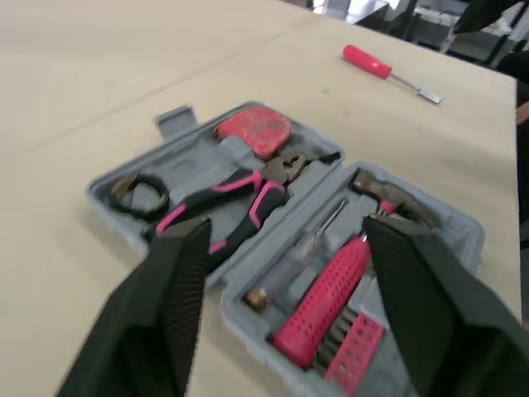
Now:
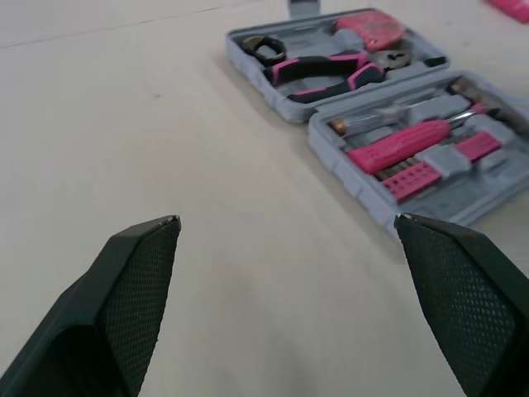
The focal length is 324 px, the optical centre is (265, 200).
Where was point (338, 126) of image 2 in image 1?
[255, 300]
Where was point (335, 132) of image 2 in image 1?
[254, 310]
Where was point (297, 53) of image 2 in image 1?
[182, 191]
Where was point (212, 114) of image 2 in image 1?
[86, 322]
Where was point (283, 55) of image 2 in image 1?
[166, 198]
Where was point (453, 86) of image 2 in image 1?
[355, 182]
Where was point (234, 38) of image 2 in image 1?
[98, 190]
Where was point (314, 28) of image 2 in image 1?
[194, 142]
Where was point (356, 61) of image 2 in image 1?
[252, 184]
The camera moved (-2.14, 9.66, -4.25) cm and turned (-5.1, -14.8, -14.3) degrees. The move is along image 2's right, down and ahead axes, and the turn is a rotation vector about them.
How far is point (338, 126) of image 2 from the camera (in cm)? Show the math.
Match in image 1: (255, 300)
Lens distortion: small
With the camera's turn undone = (255, 300) rotated by (5.1, 14.8, 14.3) degrees = (317, 276)
Shift in y = 276 - 126 = 150 px
Pixels from centre = 276 - 200 = 76 px
Depth = (focal length * move down - pixels from centre * move ahead) / shift = (324 * 9.66 - 76 * (-4.25)) / 150 = (3129.84 - (-323)) / 150 = 3452.84 / 150 = 23.0 cm
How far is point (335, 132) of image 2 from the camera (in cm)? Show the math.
Match in image 1: (254, 310)
Lens distortion: small
With the camera's turn undone = (254, 310) rotated by (5.1, 14.8, 14.3) degrees = (314, 285)
Shift in y = 285 - 132 = 153 px
Pixels from centre = 285 - 200 = 85 px
Depth = (focal length * move down - pixels from centre * move ahead) / shift = (324 * 9.66 - 85 * (-4.25)) / 153 = (3129.84 - (-361.25)) / 153 = 3491.09 / 153 = 22.8 cm
